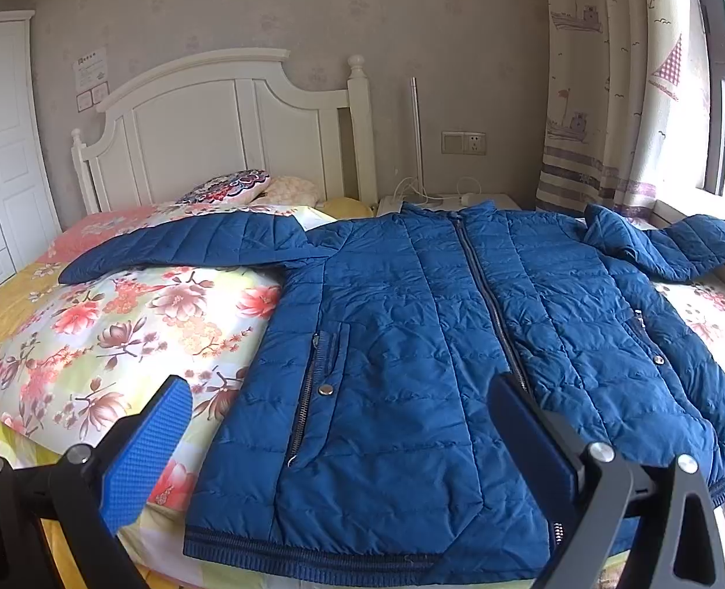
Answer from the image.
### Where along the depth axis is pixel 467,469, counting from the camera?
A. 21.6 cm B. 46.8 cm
A. 21.6 cm

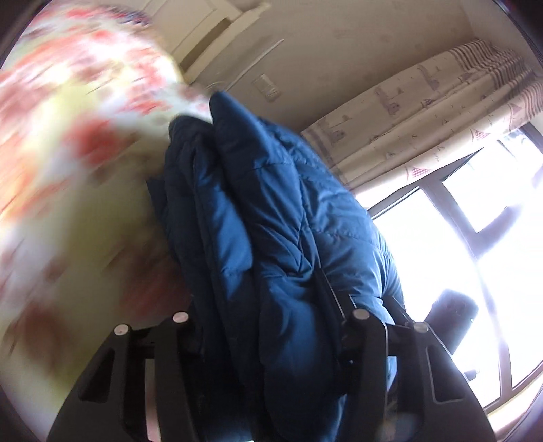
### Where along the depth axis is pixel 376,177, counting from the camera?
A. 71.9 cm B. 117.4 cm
A. 71.9 cm

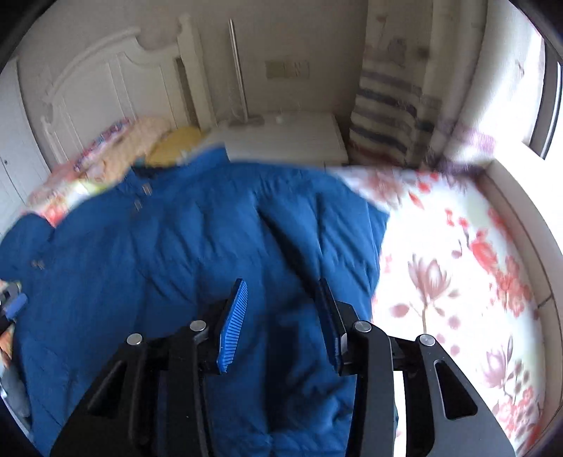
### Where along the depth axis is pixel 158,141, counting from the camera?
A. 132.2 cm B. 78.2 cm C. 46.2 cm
B. 78.2 cm

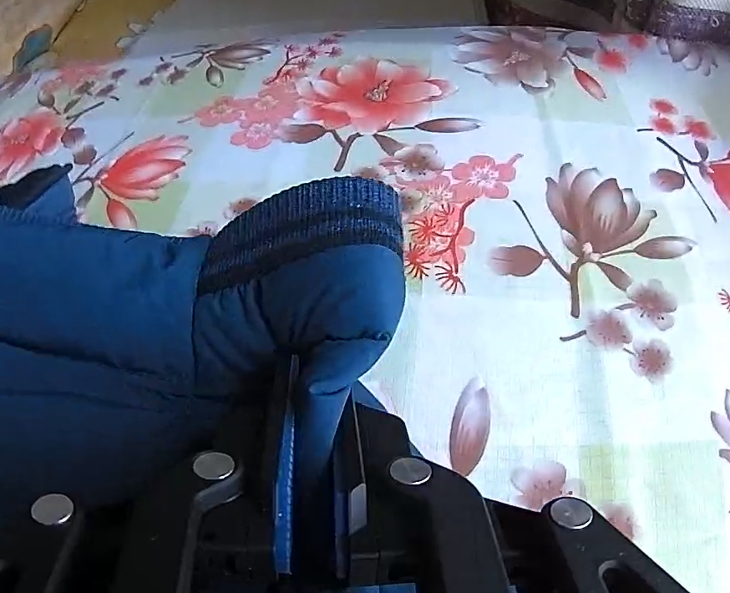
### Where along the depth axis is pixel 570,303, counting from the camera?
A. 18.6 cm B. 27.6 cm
A. 18.6 cm

